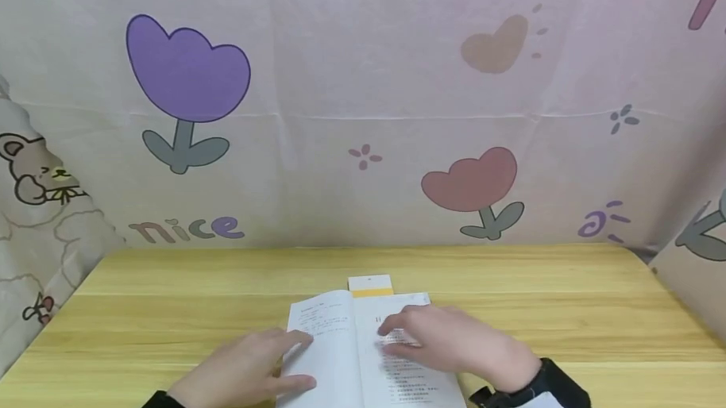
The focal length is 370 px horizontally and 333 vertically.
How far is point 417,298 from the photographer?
0.573 metres

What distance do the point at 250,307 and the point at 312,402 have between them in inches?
8.33

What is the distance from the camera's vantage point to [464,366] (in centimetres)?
35.4

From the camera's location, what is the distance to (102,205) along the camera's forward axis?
595 mm

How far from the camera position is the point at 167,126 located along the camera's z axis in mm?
494

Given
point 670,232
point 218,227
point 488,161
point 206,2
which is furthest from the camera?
point 670,232

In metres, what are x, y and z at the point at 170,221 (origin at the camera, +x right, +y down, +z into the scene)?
(-0.339, 0.034, 0.628)

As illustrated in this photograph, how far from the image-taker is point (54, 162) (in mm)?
518

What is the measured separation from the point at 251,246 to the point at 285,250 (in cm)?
6.7

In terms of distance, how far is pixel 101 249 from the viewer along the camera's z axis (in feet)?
2.139

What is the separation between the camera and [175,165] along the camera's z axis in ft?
1.777

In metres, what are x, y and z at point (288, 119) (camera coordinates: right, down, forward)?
(-0.101, -0.126, 0.505)

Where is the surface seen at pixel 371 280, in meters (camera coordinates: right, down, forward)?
(0.013, 0.142, 0.608)

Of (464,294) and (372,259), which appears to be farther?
(372,259)

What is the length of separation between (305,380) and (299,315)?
0.133 m

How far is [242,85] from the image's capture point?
0.471 m

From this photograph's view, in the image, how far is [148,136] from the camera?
50.7cm

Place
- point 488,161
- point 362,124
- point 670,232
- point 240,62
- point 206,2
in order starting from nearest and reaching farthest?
1. point 206,2
2. point 240,62
3. point 362,124
4. point 488,161
5. point 670,232

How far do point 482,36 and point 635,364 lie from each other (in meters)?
0.512

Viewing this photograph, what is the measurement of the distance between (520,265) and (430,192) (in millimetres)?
223

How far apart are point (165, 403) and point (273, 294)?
0.947 feet

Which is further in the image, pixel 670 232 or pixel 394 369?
pixel 670 232

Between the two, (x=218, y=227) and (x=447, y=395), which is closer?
(x=447, y=395)
